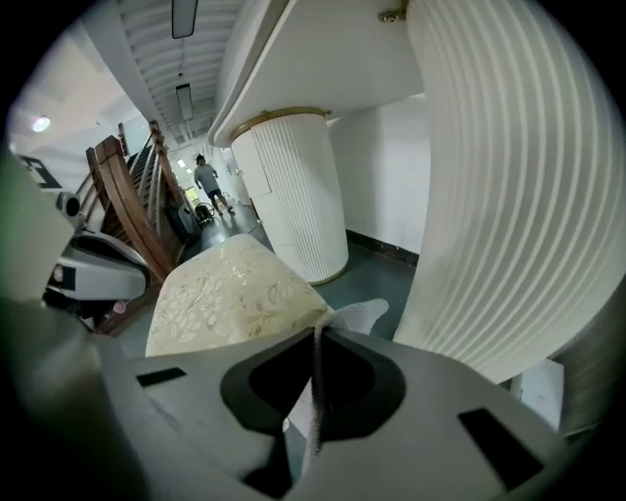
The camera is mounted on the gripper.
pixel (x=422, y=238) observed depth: 58 centimeters
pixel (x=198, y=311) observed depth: 15 centimeters
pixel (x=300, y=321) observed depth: 14 centimeters
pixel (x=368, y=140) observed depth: 54 centimeters
